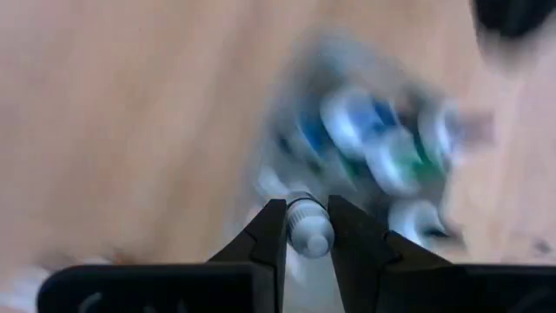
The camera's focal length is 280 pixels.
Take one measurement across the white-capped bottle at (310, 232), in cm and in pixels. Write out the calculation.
Real span: about 2.1 cm
Edge pixels: (310, 196), (310, 257)
Span in pixels = 257 - 196 = 61 px
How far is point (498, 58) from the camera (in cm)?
33.9
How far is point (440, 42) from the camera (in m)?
0.309
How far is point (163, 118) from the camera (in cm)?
21.1
